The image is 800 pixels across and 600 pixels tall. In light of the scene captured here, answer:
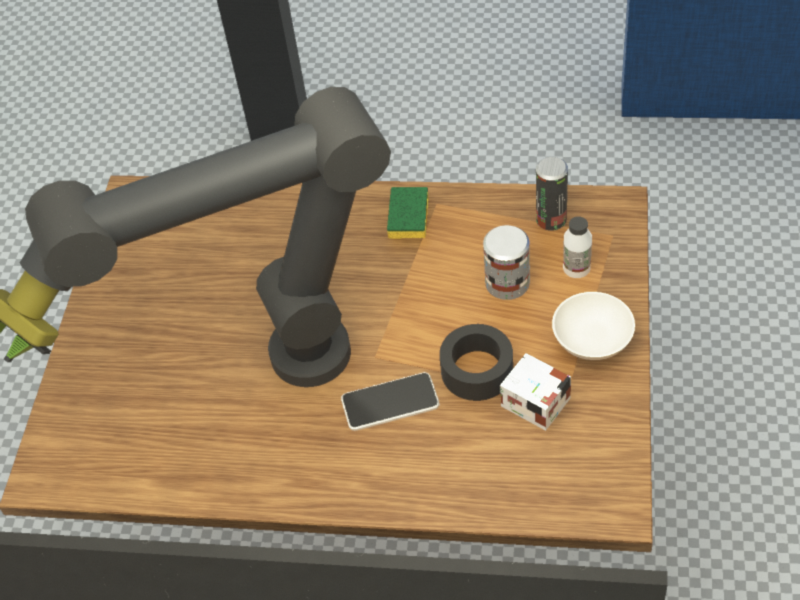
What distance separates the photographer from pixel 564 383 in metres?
1.95

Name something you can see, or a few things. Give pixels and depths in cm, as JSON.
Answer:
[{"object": "can", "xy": [551, 193], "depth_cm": 213.4}]

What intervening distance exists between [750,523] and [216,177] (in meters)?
1.49

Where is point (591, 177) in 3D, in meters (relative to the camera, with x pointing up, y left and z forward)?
(0.314, -0.491, 3.302)

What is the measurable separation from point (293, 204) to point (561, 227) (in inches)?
18.89

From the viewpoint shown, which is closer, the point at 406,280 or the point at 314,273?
the point at 314,273

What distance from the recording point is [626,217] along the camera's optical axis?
87.35 inches

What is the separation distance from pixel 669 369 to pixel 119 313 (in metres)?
1.32

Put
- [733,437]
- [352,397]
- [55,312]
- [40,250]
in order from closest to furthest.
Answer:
[40,250], [352,397], [733,437], [55,312]

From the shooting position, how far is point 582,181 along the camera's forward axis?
10.812 ft

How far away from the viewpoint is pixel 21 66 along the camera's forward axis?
12.354 feet

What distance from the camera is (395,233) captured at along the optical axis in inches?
87.39

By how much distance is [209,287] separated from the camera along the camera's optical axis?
220.0 cm

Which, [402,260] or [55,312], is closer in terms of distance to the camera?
[402,260]

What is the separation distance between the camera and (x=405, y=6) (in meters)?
3.79

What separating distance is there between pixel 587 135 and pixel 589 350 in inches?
57.41

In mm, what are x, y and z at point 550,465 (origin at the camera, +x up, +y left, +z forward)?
(-248, -225, 1927)

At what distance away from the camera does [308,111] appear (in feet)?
5.76
